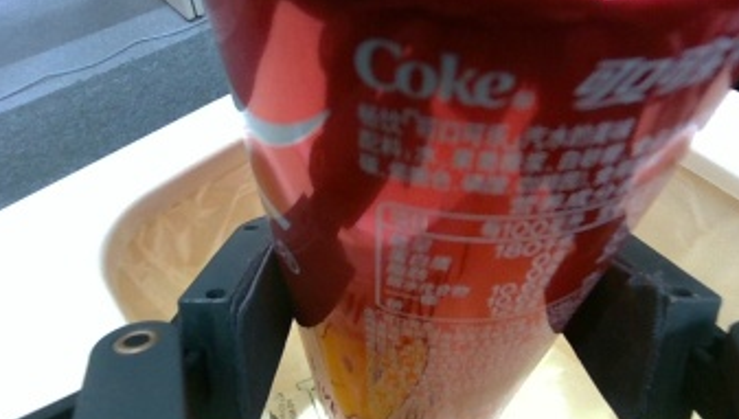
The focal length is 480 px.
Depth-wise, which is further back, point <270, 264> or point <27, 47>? point <27, 47>
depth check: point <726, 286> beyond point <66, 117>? no
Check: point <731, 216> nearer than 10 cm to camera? no
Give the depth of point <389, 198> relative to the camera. 4.9 cm
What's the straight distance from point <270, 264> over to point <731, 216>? 13.6 cm
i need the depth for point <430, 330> 6.4 cm
